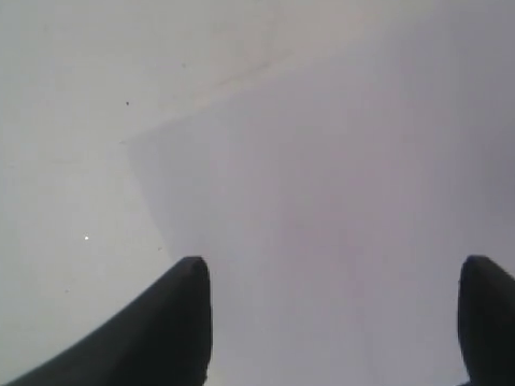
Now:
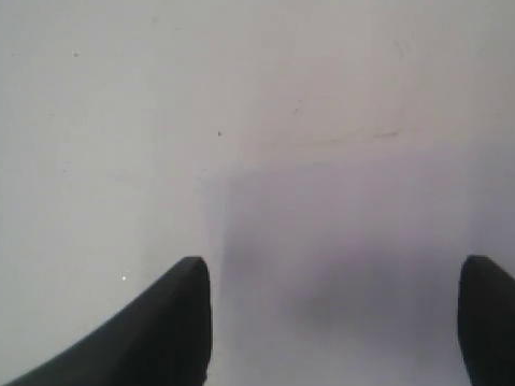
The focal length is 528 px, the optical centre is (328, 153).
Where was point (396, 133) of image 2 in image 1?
[275, 64]
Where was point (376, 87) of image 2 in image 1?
[248, 31]
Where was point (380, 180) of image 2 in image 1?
[272, 105]
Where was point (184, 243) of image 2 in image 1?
[127, 199]
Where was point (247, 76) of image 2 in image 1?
[139, 50]
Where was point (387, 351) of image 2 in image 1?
[315, 237]
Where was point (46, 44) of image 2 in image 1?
out of view
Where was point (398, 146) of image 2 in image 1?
[279, 74]
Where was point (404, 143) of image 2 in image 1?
[284, 70]
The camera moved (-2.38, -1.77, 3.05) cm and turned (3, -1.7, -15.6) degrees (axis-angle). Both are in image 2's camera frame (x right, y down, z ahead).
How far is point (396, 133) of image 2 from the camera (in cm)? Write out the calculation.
In image 1: (275, 64)
Lens distortion: small
Corrected for the turn = (275, 64) rotated by (-3, 1.7, 15.6) degrees = (313, 83)
Shift in x = 313 − 396 = -83 px
Pixels from centre = 313 − 328 = -15 px
Depth = (focal length × move right − pixels from centre × move ahead) ÷ shift = (528 × (-2.38) − (-15) × 3.05) ÷ (-83) = (-1256.64 − (-45.75)) ÷ (-83) = -1210.89 ÷ (-83) = 14.6 cm
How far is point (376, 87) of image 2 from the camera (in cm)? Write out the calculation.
In image 1: (248, 31)
Lens distortion: small
Corrected for the turn = (248, 31) rotated by (-3, 1.7, 15.6) degrees = (296, 45)
Shift in x = 296 − 376 = -80 px
Pixels from centre = 296 − 328 = -32 px
Depth = (focal length × move right − pixels from centre × move ahead) ÷ shift = (528 × (-2.38) − (-32) × 3.05) ÷ (-80) = (-1256.64 − (-97.6)) ÷ (-80) = -1159.04 ÷ (-80) = 14.5 cm
